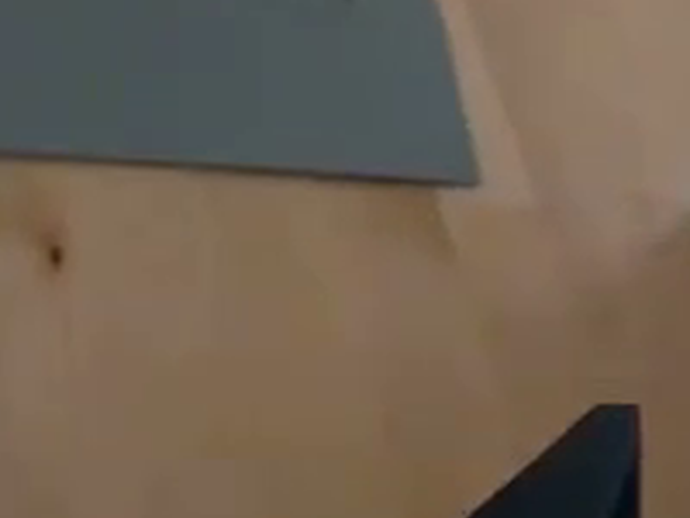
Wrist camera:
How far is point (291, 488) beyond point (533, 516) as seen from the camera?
27.9 centimeters
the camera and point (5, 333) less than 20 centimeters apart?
No
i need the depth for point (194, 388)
36.7 centimeters
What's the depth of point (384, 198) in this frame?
42.8 centimeters
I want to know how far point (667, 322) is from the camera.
43.5 centimeters
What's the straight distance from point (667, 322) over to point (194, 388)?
18.6 centimeters
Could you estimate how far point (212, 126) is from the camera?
42.3 centimeters
